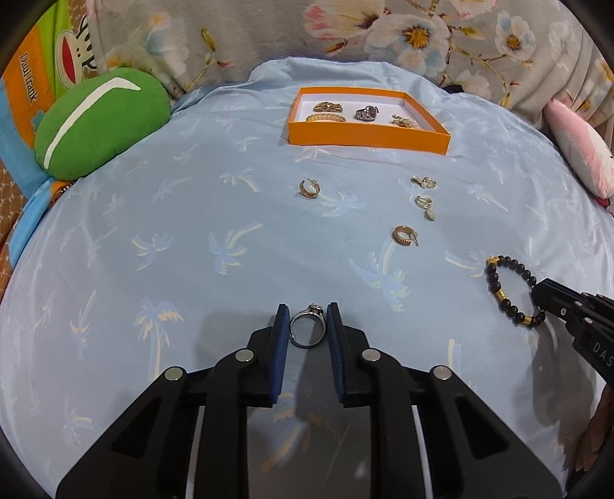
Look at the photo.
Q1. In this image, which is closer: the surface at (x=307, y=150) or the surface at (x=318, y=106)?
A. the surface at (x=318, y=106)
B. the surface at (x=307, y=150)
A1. B

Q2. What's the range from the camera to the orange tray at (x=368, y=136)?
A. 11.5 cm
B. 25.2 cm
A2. B

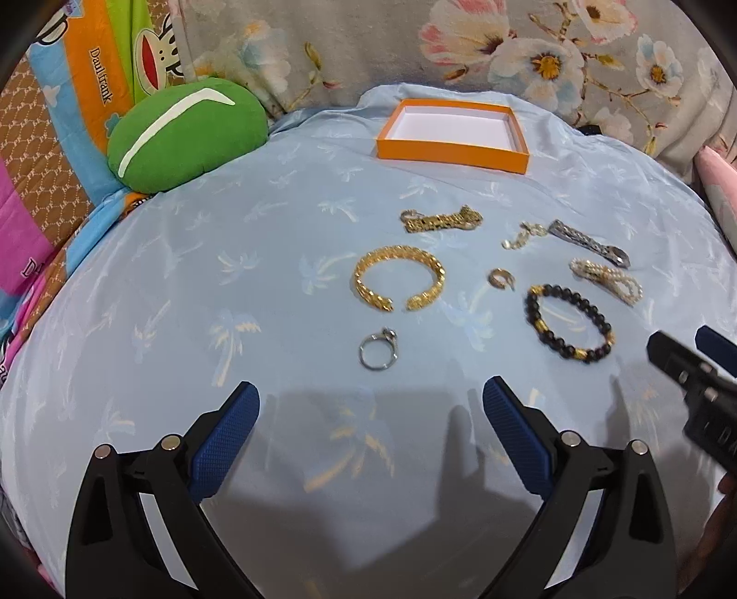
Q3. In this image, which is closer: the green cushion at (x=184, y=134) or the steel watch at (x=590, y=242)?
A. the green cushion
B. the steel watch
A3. B

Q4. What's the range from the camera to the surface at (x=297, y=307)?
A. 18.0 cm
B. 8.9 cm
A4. A

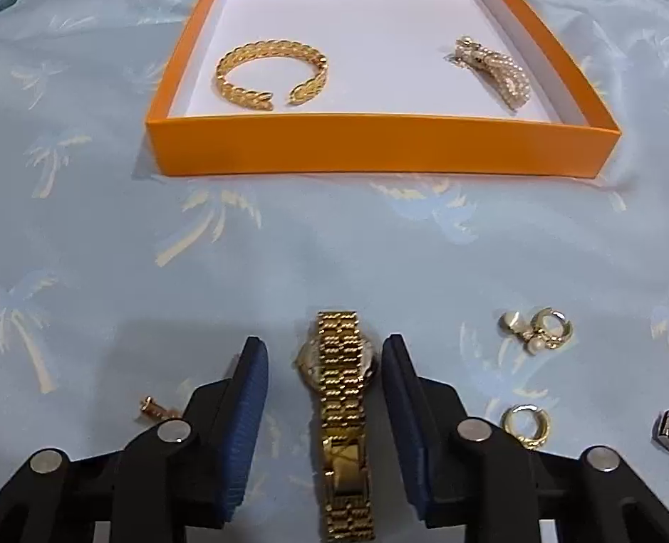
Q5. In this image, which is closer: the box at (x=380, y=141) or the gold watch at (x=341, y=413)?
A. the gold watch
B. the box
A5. A

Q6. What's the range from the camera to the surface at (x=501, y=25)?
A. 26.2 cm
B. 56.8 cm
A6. A

